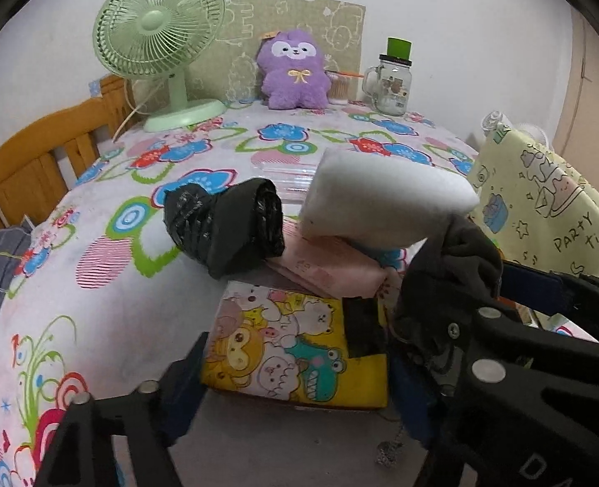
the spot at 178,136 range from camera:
346 millimetres
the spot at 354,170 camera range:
85 millimetres
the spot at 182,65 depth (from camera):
311 millimetres
